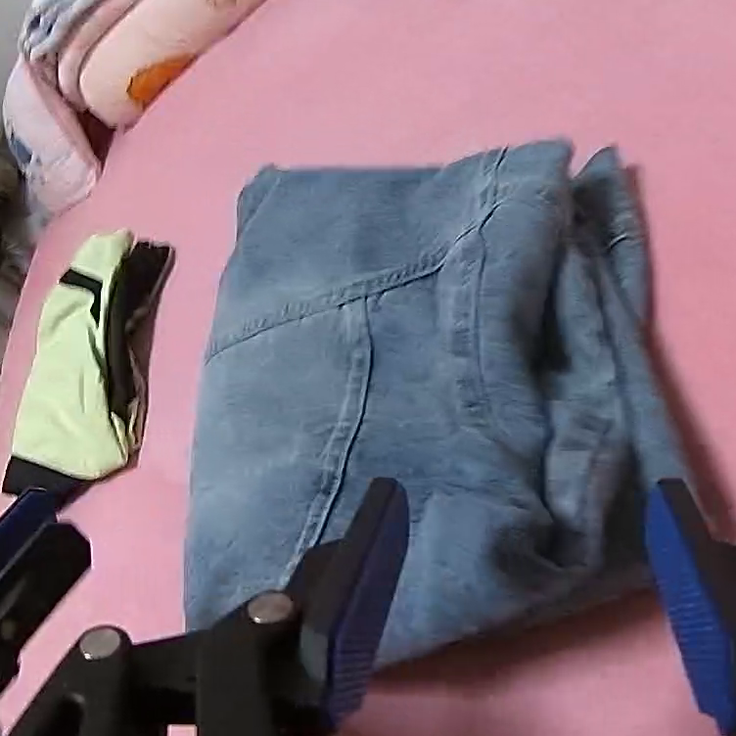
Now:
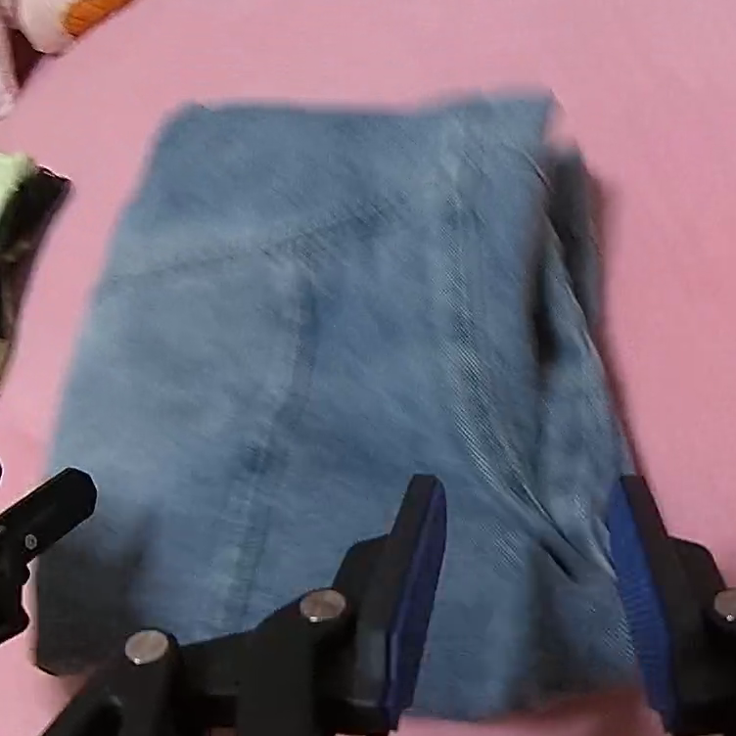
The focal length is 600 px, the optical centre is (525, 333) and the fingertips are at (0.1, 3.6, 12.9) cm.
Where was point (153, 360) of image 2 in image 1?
[248, 408]
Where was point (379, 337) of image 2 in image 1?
[427, 366]
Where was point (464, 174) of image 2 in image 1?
[487, 220]
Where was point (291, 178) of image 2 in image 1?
[348, 235]
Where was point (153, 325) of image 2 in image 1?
[247, 378]
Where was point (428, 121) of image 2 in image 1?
[459, 171]
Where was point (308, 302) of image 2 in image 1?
[369, 342]
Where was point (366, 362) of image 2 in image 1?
[416, 389]
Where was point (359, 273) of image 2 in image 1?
[410, 312]
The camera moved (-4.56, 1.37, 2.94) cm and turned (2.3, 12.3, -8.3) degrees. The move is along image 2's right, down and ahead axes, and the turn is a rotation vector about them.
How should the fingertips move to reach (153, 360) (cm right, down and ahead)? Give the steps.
Match in image 1: (248, 408)
Lens distortion: too large to triangulate
Depth by eye ≈ 22.6 cm
Right of the camera ≈ -16.3 cm
Down from the camera ≈ 1.2 cm
From the fingertips = (right, down, depth) − fingertips = (-16.3, 1.2, 22.6) − (0.1, 3.6, 12.9) = (-16.4, -2.4, 9.7) cm
If I closed now, would that point be between the fingertips? no
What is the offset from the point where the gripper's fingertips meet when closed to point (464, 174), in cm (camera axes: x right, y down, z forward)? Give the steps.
Match in image 1: (487, 220)
Lens distortion: small
Without the rotation = (487, 220) rotated by (-2.3, -12.3, 8.3) degrees = (371, 227)
Parallax in x = 371 − 464 = -93 px
Pixels from centre = 371 − 525 = -154 px
Depth = (focal length × move right − pixels from centre × move ahead) / parallax = (600 × (-4.56) − (-154) × 2.94) / (-93) = (-2736 − (-452.76)) / (-93) = -2283.24 / (-93) = 24.6 cm
Right of the camera ≈ -2.6 cm
Down from the camera ≈ -6.7 cm
From the fingertips = (right, down, depth) − fingertips = (-2.6, -6.7, 24.6) − (0.1, 3.6, 12.9) = (-2.7, -10.3, 11.7) cm
If I closed now, would that point be between the fingertips? no
